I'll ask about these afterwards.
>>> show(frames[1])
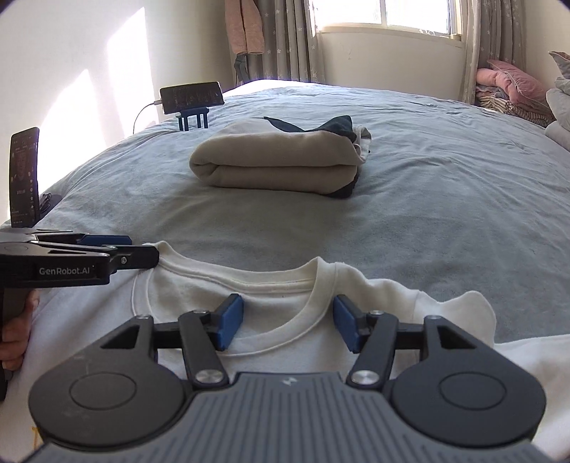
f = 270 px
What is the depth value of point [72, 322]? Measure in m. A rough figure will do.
0.14
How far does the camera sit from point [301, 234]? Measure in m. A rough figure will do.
0.22
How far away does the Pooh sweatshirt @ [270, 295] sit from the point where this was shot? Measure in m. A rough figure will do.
0.16
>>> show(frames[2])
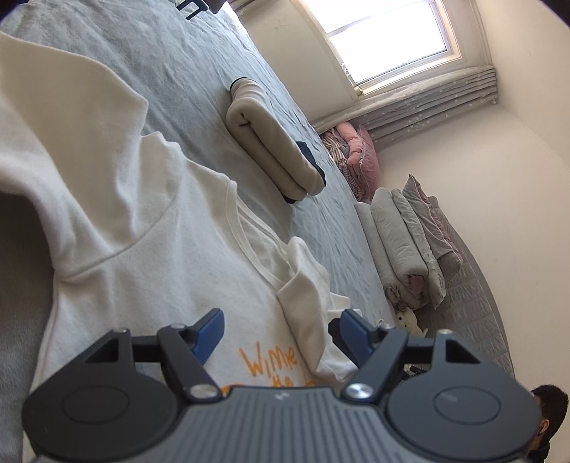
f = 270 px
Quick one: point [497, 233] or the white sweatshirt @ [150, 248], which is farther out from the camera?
point [497, 233]
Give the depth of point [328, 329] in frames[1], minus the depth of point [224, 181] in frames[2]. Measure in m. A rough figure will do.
-0.10
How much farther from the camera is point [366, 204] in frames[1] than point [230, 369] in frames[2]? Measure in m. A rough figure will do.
0.09
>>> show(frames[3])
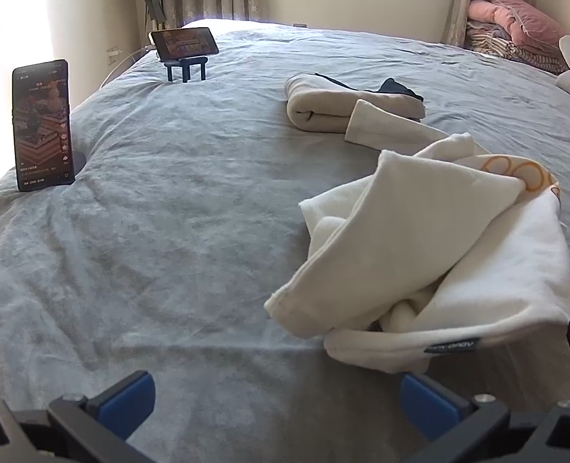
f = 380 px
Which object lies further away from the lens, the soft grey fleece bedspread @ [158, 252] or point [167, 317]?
soft grey fleece bedspread @ [158, 252]
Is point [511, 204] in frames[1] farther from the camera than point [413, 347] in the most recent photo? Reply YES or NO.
YES
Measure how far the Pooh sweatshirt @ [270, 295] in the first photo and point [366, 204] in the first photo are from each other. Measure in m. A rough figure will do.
0.14
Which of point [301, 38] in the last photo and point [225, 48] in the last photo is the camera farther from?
point [301, 38] in the last photo
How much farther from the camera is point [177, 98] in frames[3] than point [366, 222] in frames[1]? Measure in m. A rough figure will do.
0.40
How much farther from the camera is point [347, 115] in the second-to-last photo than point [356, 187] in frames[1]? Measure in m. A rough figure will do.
1.93
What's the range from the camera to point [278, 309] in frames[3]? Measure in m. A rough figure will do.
0.20
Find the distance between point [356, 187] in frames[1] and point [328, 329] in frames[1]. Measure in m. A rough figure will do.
0.18
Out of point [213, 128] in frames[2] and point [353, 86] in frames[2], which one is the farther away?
point [353, 86] in frames[2]
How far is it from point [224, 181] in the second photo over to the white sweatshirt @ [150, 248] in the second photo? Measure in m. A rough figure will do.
0.12
